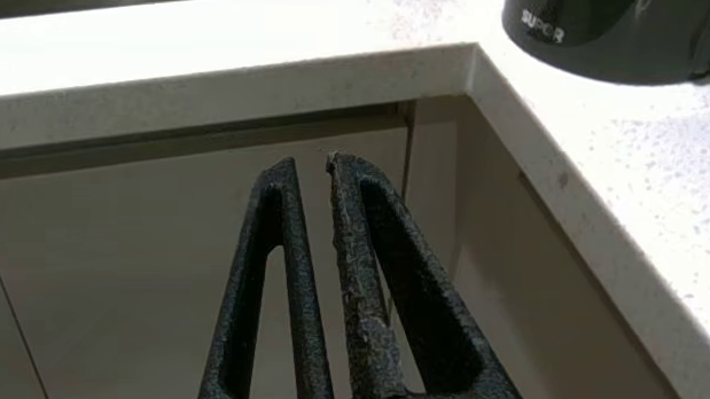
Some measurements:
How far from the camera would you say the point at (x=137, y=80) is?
The point at (x=137, y=80) sits 443 millimeters from the camera.
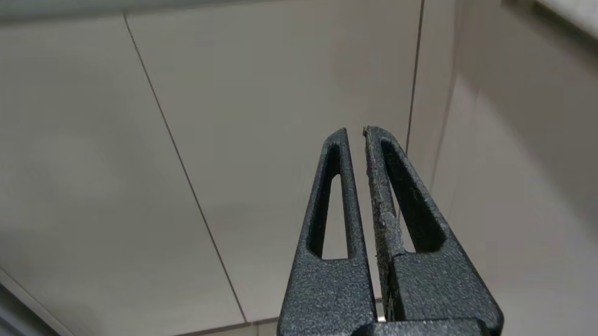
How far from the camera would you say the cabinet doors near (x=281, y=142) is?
The cabinet doors near (x=281, y=142) sits 523 millimeters from the camera.
